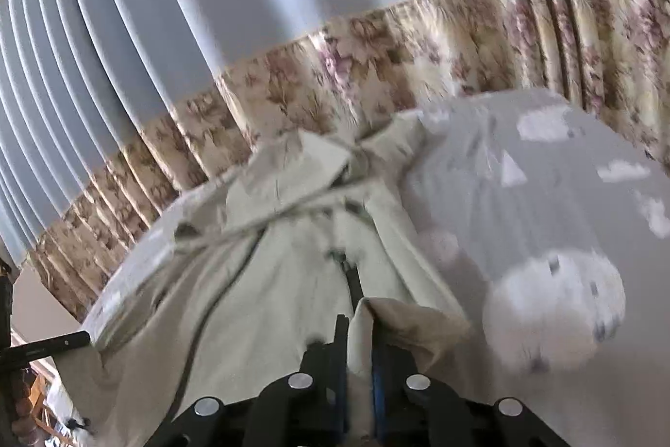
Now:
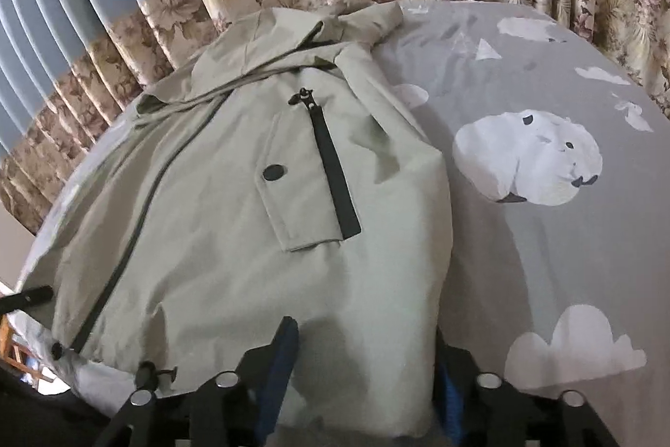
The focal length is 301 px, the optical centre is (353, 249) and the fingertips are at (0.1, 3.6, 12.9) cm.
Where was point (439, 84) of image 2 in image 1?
[468, 226]
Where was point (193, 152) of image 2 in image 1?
[235, 299]
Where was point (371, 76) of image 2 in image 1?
[402, 232]
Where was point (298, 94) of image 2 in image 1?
[333, 253]
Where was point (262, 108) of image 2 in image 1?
[299, 258]
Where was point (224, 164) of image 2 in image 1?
[267, 321]
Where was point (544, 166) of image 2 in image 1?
[569, 326]
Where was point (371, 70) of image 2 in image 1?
[401, 223]
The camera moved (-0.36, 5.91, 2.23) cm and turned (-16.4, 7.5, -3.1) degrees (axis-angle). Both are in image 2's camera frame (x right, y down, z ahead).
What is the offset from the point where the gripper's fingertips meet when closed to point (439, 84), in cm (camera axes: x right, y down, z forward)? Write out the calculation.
In image 1: (468, 226)
Lens distortion: too large to triangulate
Estimated depth ≈ 22.9 cm
Right of the camera ≈ 7.6 cm
Down from the camera ≈ -14.6 cm
From the fingertips = (right, down, depth) - fingertips = (7.6, -14.6, 22.9) - (0.1, 3.6, 12.9) = (7.5, -18.2, 10.0) cm
Would the fingertips close on that exact spot? no
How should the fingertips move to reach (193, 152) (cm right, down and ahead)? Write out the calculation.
In image 1: (235, 299)
Lens distortion: too large to triangulate
Estimated depth ≈ 25.2 cm
Right of the camera ≈ -15.6 cm
Down from the camera ≈ -9.5 cm
From the fingertips = (right, down, depth) - fingertips = (-15.6, -9.5, 25.2) - (0.1, 3.6, 12.9) = (-15.7, -13.1, 12.3) cm
Would the fingertips close on that exact spot? no
